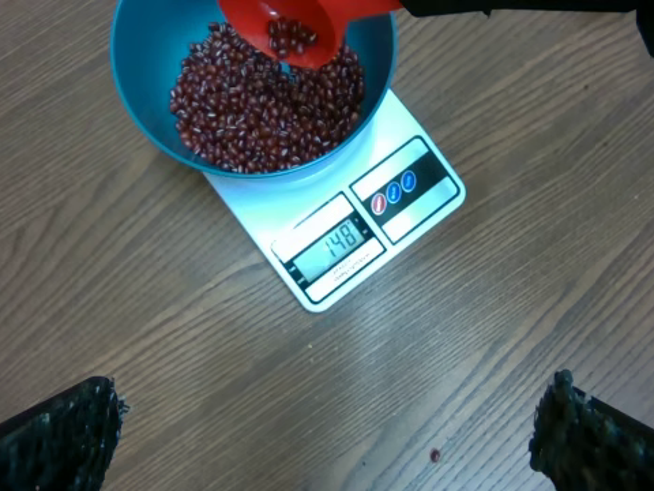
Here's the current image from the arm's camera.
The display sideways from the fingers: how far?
Left: 3 mm
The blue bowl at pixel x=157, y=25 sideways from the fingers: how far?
Left: 117 mm
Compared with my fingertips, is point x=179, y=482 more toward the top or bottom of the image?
Bottom
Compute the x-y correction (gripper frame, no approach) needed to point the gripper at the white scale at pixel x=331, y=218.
Left: 3 mm and down: 54 mm
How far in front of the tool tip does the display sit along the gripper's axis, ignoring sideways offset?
~226 mm
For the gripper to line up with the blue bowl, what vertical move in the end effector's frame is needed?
Up: 76 mm
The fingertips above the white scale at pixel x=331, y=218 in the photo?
No
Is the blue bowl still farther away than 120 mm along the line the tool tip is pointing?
Yes
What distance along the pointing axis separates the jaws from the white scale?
~234 mm
